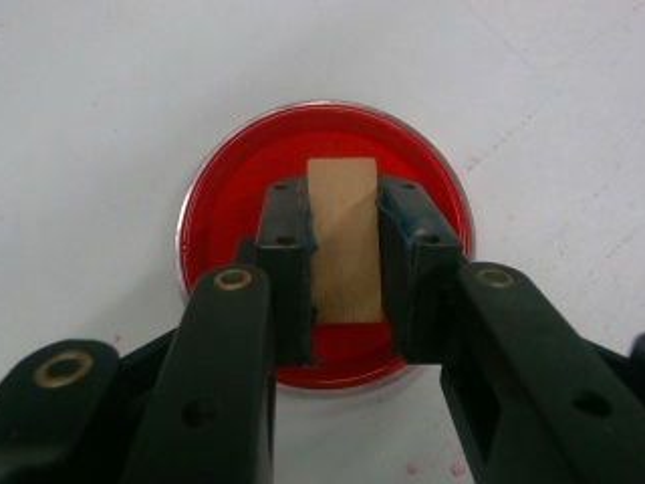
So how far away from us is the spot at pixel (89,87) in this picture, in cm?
13.8 cm
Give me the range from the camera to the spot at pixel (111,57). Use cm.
14.0 cm
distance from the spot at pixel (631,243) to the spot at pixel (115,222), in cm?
15.3 cm
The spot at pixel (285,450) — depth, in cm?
12.1 cm
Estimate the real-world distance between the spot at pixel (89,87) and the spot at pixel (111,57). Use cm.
1.2 cm
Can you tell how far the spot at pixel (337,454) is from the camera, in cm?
12.1 cm
